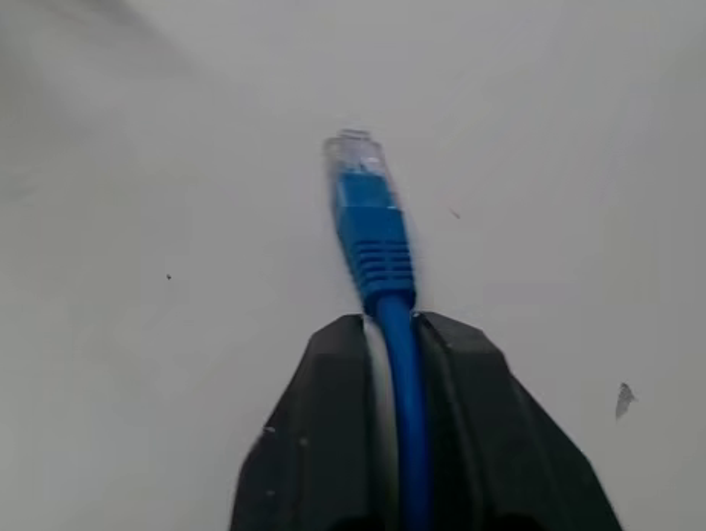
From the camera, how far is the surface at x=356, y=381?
0.076 metres
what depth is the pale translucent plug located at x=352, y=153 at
0.132 metres
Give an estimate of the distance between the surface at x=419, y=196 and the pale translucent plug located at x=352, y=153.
0.018 metres
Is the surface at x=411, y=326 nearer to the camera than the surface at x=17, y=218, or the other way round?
the surface at x=411, y=326
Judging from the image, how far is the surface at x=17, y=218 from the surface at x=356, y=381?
0.080 metres
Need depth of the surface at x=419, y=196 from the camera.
0.129 metres
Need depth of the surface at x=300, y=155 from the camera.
0.132 metres
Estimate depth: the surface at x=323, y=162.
0.131 metres
